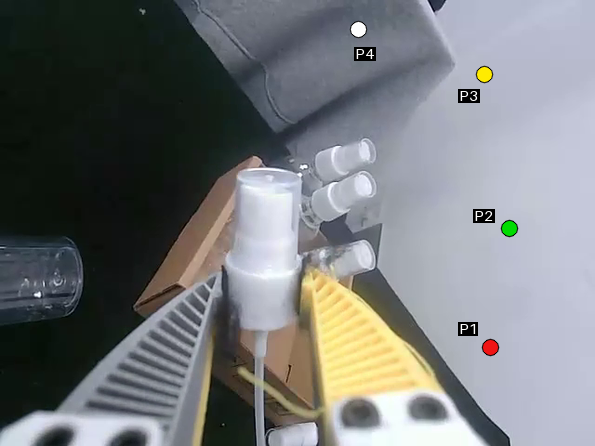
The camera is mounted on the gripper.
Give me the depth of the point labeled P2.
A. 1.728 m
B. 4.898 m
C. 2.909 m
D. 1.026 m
D
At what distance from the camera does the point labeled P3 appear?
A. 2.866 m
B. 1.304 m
B
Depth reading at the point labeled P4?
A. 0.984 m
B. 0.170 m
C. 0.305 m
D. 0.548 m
D
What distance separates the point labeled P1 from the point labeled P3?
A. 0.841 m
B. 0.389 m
A
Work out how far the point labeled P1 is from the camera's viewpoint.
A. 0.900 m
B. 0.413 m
A
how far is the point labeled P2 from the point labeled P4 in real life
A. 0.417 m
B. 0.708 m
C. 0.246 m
B
